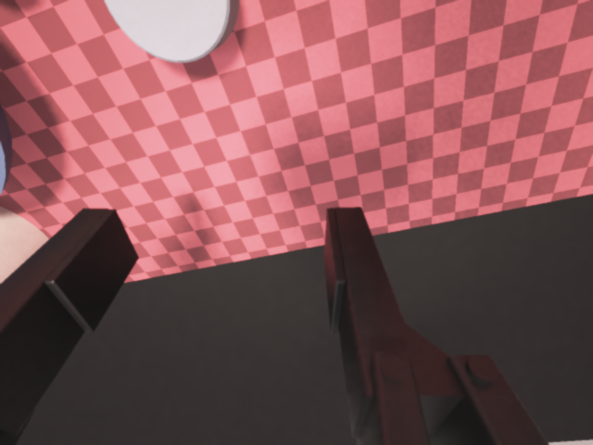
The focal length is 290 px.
Query: In the actual world, the spot at column 442, row 242 is how far from the spot at column 105, row 112? Answer in m.
Result: roughly 1.52 m
Query: I'd like the distance from the camera to the spot at column 295, row 95. Answer in m.
Result: roughly 0.14 m
Query: What's the range from the camera to the spot at column 249, row 309? Answer in m.
Result: roughly 1.78 m
Query: Depth-wise, which is further back, the spot at column 246, row 280 or the spot at column 105, row 112?
Result: the spot at column 246, row 280
Query: Q: distance between the spot at column 112, row 313 and the spot at column 246, row 280? Answer in m.
Result: roughly 0.93 m
